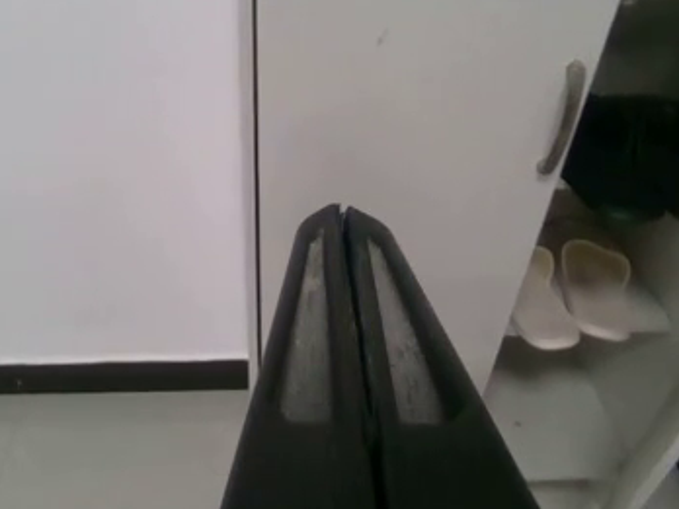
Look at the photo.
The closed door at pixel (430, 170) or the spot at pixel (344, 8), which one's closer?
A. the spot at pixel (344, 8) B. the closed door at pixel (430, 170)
A. the spot at pixel (344, 8)
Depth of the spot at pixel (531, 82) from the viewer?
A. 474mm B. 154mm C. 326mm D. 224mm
A. 474mm
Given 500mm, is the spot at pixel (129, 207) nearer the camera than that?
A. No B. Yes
A. No
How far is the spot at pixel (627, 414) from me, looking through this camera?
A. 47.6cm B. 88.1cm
B. 88.1cm
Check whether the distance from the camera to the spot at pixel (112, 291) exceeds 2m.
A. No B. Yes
A. No
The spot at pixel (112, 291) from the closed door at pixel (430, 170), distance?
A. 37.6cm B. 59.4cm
B. 59.4cm
